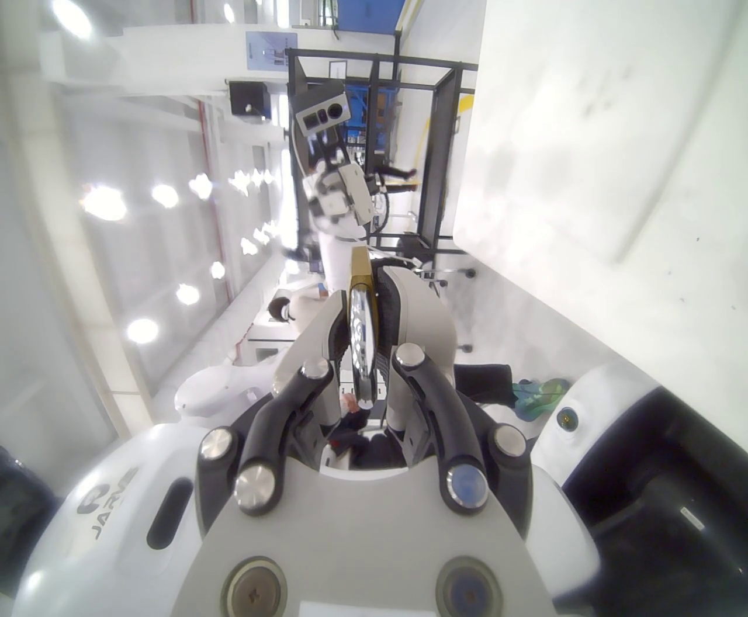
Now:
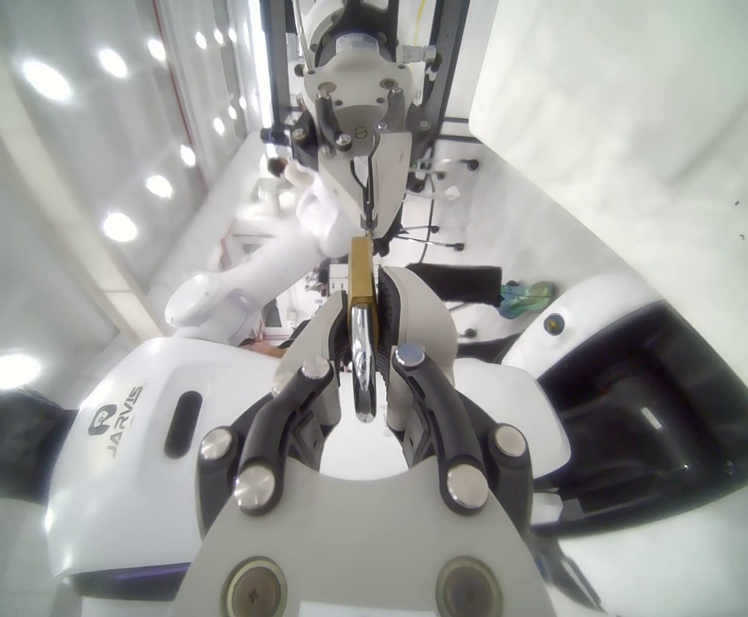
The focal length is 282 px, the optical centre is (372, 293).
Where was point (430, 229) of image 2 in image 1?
hidden
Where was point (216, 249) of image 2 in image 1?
[230, 352]
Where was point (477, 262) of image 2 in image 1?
[486, 361]
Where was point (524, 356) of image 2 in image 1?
[545, 458]
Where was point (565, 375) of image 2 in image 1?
[591, 478]
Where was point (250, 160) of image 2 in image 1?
[272, 274]
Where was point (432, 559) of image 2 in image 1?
on the gripper
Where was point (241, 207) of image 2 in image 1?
[259, 314]
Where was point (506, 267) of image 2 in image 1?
[516, 366]
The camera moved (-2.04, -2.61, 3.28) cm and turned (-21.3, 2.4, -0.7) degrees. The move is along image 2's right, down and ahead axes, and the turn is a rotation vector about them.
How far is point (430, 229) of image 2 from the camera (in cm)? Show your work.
In image 1: hidden, so can't triangulate
Depth by eye ≈ 215.6 cm
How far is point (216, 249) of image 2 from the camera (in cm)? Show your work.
In image 1: (230, 352)
Lens distortion: small
With the camera's turn undone = (230, 352) rotated by (21.3, -2.4, 0.7) degrees = (216, 244)
Disparity in y = 244 - 249 = -5 px, too small to triangulate
Depth by eye ≈ 412.6 cm
